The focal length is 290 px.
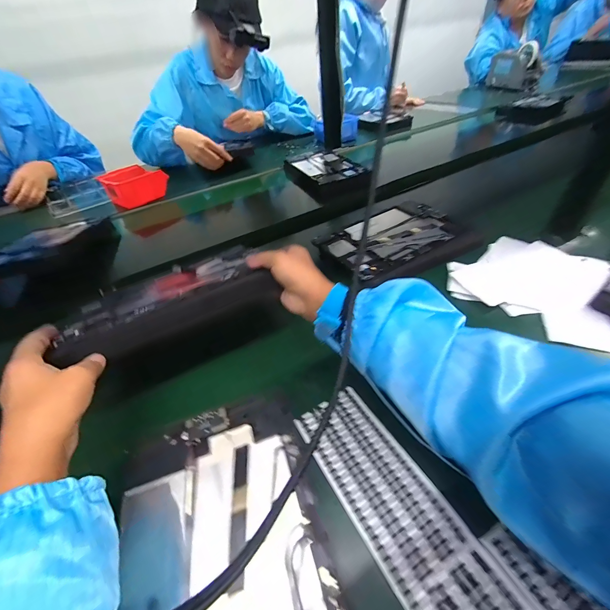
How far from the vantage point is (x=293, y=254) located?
1.004ft

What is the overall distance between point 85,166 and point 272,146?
2.010 ft

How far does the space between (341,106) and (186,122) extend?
19.54 inches

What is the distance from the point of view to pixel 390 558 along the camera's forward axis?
0.706ft

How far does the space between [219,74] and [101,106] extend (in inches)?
50.34

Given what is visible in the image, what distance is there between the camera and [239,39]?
0.738m

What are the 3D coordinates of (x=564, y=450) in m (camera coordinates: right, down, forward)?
(0.150, 0.084, 0.168)

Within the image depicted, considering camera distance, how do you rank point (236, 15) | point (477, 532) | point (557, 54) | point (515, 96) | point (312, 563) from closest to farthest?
point (312, 563)
point (477, 532)
point (236, 15)
point (515, 96)
point (557, 54)

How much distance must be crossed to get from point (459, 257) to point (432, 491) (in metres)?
0.340

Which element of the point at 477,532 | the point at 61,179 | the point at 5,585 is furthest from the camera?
the point at 61,179

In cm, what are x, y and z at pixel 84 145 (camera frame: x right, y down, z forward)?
(-73.5, -53.0, 97.4)

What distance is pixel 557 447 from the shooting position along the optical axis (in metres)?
0.171

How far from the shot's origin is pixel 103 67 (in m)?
1.567

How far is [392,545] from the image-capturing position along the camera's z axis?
220 mm

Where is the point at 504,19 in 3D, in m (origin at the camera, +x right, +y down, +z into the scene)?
(0.927, -1.326, 1.334)

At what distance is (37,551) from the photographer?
0.482 ft

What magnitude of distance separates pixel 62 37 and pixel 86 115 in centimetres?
34.1

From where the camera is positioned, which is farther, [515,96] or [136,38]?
[136,38]

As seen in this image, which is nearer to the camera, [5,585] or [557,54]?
[5,585]

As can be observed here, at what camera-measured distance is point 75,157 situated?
926 millimetres

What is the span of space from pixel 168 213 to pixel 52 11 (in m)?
1.526

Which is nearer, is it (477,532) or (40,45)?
(477,532)

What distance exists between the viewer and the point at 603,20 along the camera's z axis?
5.211 feet
